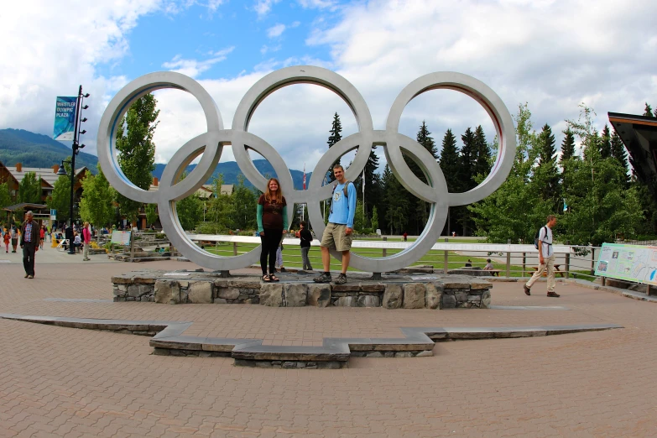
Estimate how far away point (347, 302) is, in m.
7.320
